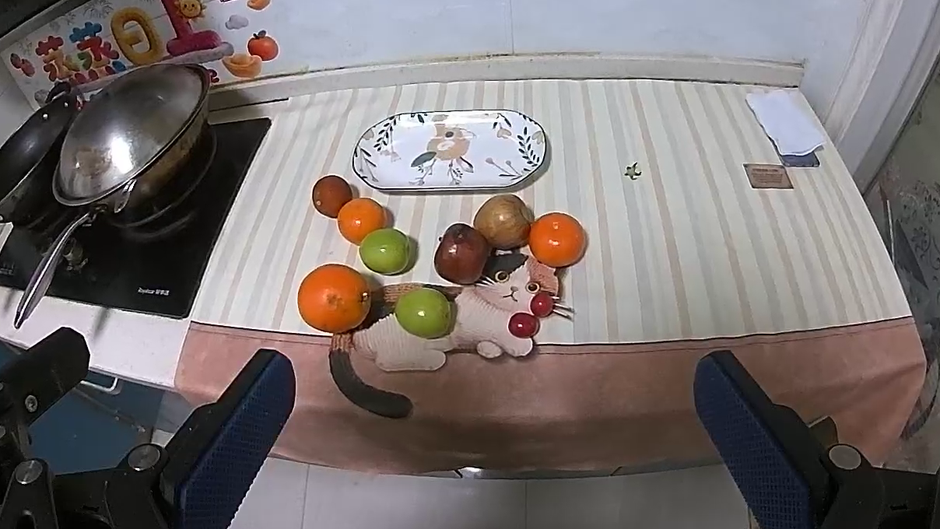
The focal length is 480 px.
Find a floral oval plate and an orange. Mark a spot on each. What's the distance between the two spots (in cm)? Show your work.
Floral oval plate: pixel (473, 148), depth ~ 69.8 cm
Orange: pixel (334, 296), depth ~ 49.1 cm
Offset across the image ~ 23.2 cm
Depth offset = 69.8 - 49.1 = 20.7 cm
Total distance = sqrt(offset across the image**2 + depth offset**2) = sqrt(23.2**2 + 20.7**2) = 31.1 cm
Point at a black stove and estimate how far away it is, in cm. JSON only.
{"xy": [149, 261], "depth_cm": 61.2}
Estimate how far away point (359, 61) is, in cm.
79.8
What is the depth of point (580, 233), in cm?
55.6
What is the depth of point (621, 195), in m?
0.635
